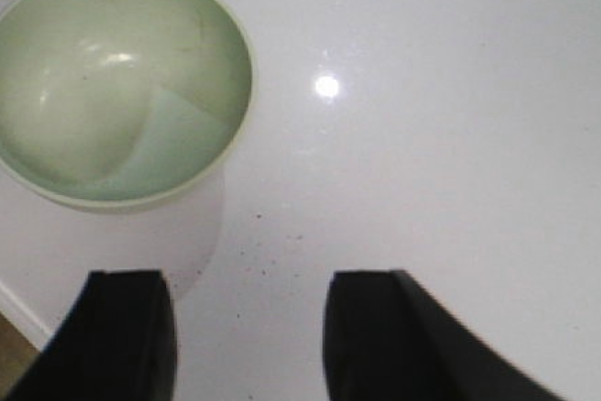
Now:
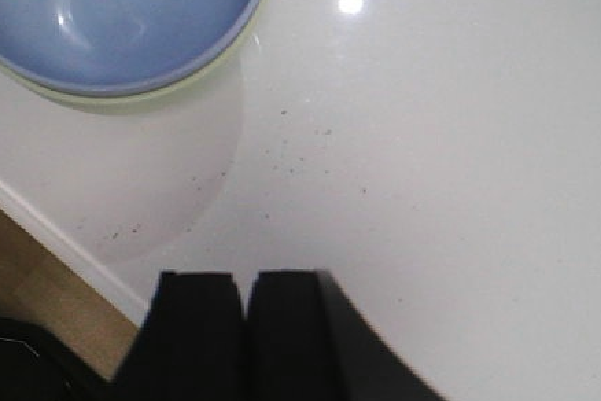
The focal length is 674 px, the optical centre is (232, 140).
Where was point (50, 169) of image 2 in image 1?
[34, 259]
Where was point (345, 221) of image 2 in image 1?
[311, 325]
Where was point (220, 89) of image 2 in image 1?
[200, 191]
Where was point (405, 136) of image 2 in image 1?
[370, 246]
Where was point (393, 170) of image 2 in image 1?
hidden
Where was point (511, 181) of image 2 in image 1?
[465, 295]
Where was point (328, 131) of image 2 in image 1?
[299, 237]
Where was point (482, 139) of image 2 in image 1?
[440, 253]
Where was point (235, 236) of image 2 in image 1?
[206, 335]
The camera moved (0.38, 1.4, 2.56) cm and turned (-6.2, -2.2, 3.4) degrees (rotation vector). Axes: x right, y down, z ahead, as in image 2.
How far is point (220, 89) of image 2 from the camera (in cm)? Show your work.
Same point in image 1: (200, 191)
Lens distortion: small
Without the rotation = (200, 191) rotated by (6.2, 2.2, -3.4) degrees = (227, 119)
Shift in y = 119 - 89 = 30 px
Pixels from centre = 119 - 140 = -21 px
Depth = (focal length · move down - pixels from centre · move ahead) / shift = (674 · 1.4 - (-21) · 2.56) / 30 = (943.6 - (-53.76)) / 30 = 997.36 / 30 = 33.2 cm
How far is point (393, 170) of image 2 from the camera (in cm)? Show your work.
Same point in image 1: hidden, so can't triangulate
Depth ≈ 31.9 cm
